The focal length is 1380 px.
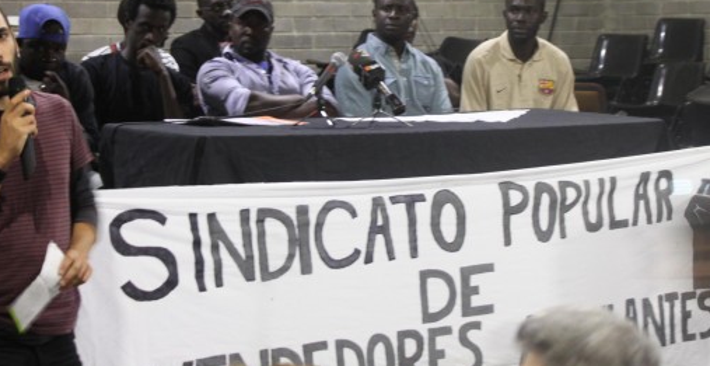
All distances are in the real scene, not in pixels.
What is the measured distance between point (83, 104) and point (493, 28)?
732 cm

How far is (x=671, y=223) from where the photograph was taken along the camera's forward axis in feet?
17.5

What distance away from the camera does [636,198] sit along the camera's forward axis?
17.1 feet

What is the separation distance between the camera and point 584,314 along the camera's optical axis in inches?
102

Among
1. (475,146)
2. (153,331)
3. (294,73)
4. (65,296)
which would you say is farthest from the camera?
(294,73)

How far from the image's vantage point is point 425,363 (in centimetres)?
467

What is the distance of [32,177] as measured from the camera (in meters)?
3.47

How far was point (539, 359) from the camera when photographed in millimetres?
2575

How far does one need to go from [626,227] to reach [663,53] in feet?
25.3

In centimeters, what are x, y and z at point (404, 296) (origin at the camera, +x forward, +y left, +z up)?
(464, -16, -38)

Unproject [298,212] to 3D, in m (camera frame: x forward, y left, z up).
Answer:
(4.47, 0.18, -0.09)

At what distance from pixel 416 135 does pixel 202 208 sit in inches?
39.1

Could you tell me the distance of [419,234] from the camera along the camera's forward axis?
469 centimetres

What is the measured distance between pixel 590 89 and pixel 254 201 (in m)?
6.82

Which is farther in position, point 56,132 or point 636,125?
point 636,125

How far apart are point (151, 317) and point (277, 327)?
430 mm

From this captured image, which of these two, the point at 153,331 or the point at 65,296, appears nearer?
the point at 65,296

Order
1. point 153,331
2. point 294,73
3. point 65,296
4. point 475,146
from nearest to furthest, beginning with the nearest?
point 65,296, point 153,331, point 475,146, point 294,73

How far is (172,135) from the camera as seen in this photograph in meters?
4.76

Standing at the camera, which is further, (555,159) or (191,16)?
(191,16)

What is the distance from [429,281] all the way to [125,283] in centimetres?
109

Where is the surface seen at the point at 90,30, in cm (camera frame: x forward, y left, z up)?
(1070, 205, 118)

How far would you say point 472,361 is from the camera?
4.76 metres
